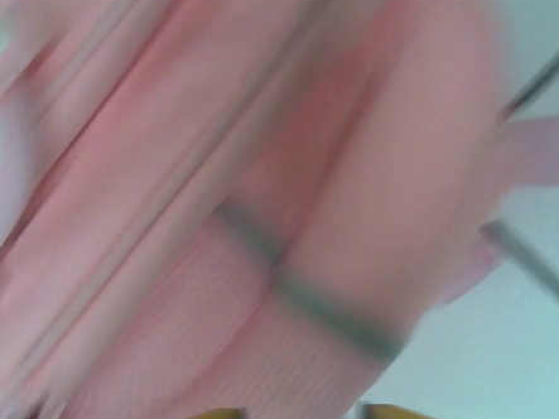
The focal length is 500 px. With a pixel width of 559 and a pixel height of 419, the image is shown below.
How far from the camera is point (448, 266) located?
7.57 inches

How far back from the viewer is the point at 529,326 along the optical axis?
0.591 feet

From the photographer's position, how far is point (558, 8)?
190 millimetres

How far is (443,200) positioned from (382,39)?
0.072 metres

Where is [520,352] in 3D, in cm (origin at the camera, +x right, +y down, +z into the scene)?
(9.0, 5.4, 18.0)

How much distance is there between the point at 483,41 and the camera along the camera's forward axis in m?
0.199

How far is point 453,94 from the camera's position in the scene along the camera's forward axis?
199 millimetres

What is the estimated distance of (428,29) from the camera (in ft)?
0.673

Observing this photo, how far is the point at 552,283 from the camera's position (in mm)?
179

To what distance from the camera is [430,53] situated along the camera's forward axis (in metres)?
0.203

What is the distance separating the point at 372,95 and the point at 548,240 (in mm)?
88

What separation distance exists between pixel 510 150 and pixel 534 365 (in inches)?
3.20

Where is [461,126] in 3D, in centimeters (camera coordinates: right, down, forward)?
(7.2, -3.2, 19.7)

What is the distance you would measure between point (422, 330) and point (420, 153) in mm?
70

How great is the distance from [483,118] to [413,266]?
64 mm

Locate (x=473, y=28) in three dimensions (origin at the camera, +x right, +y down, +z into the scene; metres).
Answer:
(0.077, -0.072, 0.201)

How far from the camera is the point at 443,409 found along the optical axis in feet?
0.614

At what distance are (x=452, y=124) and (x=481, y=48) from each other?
0.105 feet
